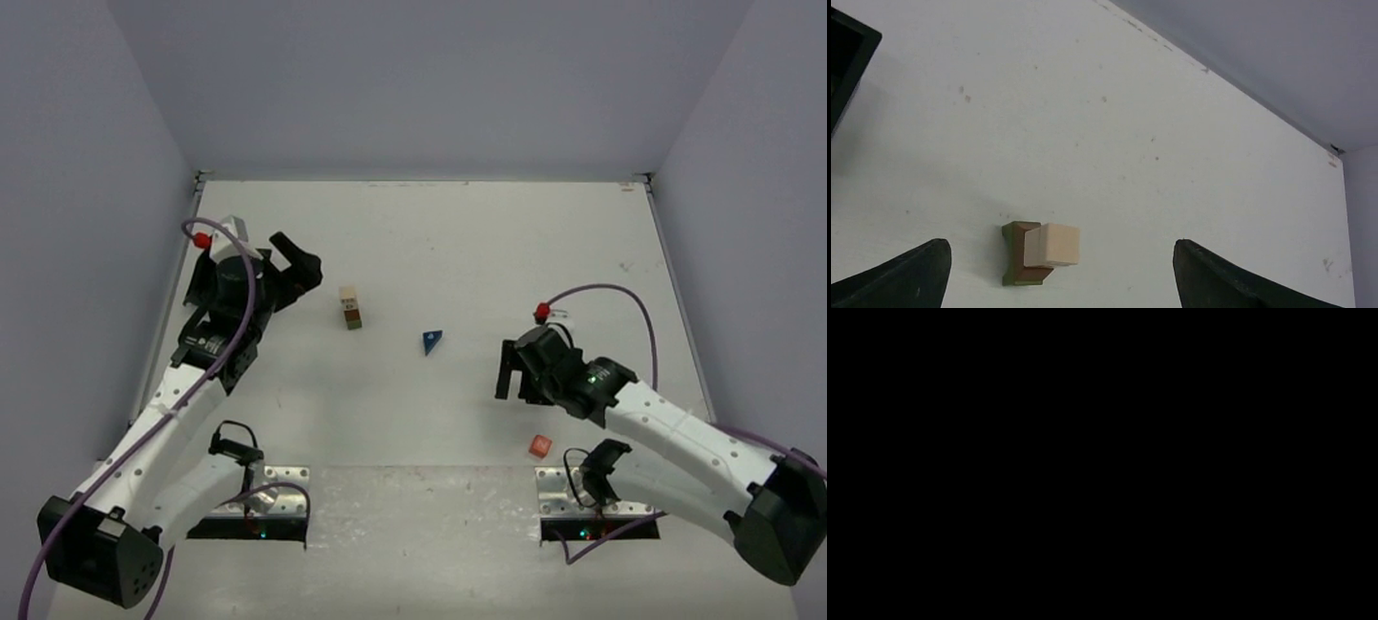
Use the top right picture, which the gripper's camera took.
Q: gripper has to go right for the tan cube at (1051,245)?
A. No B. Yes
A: A.
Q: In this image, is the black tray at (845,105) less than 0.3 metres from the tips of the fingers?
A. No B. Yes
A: B.
